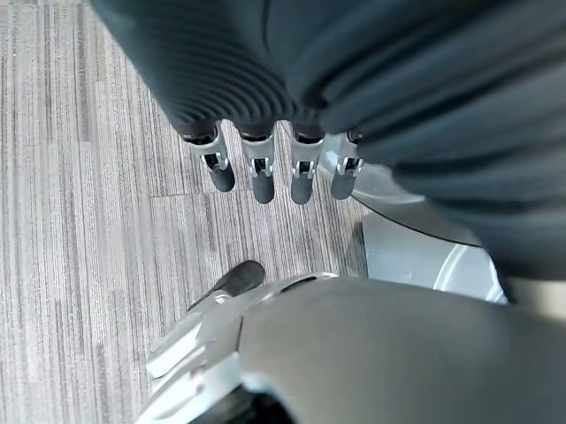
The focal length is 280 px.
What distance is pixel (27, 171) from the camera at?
Looks like 50.3 cm.

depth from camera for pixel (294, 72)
Somewhere near 6.4 cm.

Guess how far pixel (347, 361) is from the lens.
8.3 cm or so.

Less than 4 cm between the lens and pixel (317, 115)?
No

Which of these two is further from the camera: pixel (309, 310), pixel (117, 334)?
Pixel (117, 334) is more distant.

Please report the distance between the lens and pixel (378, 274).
Somewhere near 55.1 cm.

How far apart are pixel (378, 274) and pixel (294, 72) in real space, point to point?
I get 53.2 cm.

